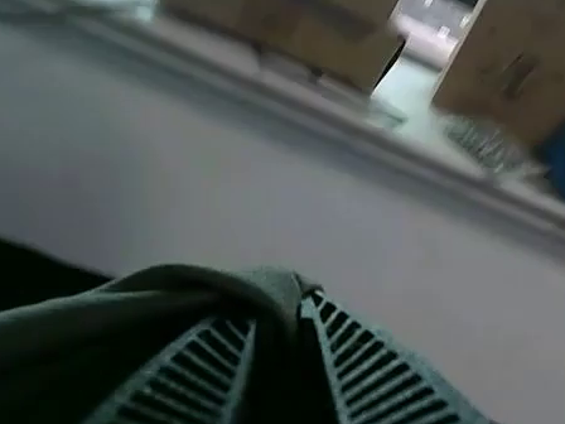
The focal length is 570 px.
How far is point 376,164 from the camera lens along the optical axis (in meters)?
0.496

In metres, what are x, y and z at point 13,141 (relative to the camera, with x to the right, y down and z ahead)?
(-0.238, -0.062, 0.531)

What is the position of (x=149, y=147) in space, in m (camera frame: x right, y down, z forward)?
(-0.118, -0.058, 0.519)

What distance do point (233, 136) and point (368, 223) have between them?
0.485 ft

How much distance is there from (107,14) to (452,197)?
1.057 feet

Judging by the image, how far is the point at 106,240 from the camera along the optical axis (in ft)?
1.897

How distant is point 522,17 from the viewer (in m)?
0.467

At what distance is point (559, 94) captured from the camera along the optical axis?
1.629 feet

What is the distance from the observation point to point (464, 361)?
592 millimetres

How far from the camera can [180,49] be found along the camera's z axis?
0.459m

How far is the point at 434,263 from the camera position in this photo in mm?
540

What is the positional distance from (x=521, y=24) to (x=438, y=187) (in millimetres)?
155

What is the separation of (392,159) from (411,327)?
19.5 centimetres

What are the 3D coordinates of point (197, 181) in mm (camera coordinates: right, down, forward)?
(-78, -28, 532)

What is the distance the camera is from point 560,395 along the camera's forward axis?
0.595 metres

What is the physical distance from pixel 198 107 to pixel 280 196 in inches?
4.23

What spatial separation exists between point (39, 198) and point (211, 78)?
0.215m

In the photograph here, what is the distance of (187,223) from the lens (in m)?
0.558
